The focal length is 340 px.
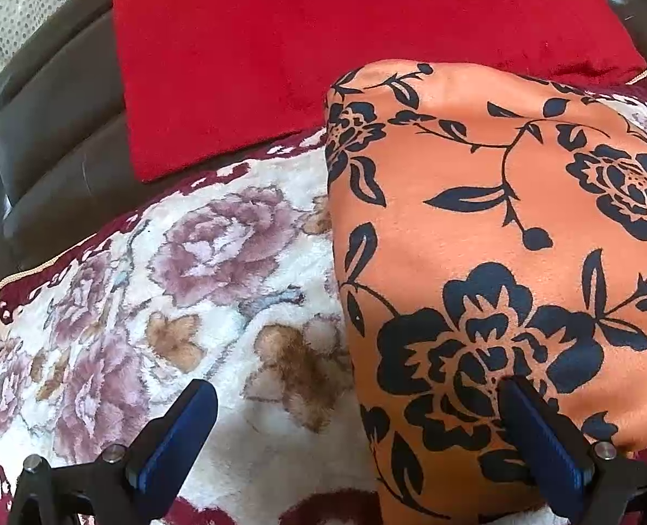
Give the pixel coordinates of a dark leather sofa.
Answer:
(46, 139)

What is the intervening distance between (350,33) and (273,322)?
0.384m

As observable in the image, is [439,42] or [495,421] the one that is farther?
[439,42]

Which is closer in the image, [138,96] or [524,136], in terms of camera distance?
[524,136]

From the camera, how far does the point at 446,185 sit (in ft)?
0.469

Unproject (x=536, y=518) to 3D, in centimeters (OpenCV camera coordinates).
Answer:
(8.9, 11.0, 9.0)

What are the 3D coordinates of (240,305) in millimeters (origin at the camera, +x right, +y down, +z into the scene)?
(-56, 28, 221)

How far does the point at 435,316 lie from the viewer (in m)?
0.121

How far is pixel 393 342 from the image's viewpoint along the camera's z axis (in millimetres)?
125

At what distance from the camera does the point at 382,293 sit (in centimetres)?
13.3

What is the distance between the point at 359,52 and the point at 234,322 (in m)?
0.377

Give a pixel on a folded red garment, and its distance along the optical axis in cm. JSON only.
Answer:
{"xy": [346, 30], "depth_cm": 36.7}

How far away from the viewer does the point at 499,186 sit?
135mm

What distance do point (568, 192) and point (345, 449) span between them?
162mm

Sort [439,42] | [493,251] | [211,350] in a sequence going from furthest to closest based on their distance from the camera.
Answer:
1. [439,42]
2. [211,350]
3. [493,251]

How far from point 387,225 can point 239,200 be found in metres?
0.195

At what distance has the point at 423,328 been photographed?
12.1 cm

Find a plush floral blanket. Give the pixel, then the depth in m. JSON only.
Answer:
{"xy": [182, 291], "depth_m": 0.240}

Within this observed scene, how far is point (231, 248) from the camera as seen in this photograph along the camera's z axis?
0.261 meters

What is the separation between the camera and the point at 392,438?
0.108 metres
